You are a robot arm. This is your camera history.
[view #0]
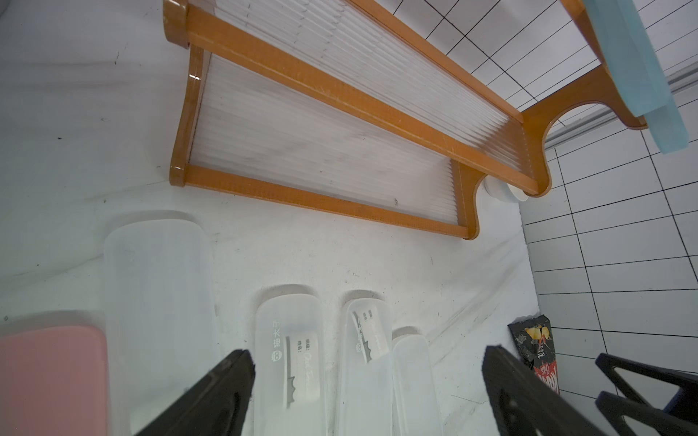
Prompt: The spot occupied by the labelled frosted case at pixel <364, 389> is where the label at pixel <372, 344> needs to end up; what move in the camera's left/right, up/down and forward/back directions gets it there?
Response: Left: 11 millimeters, then down: 48 millimeters, then back: 16 millimeters

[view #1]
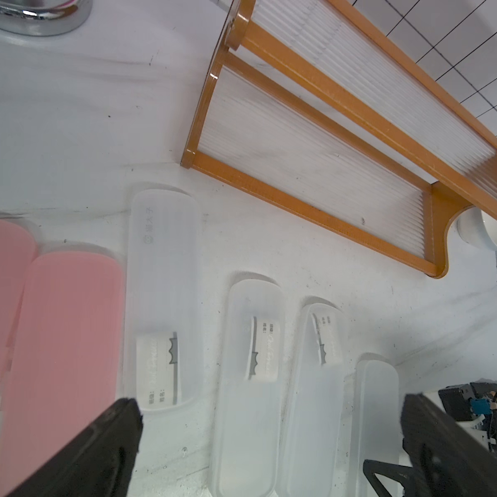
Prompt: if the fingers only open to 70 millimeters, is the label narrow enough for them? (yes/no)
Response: Yes

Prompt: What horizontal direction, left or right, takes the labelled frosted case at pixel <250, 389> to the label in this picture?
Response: Left

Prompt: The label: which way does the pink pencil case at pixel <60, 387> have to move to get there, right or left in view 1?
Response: Right

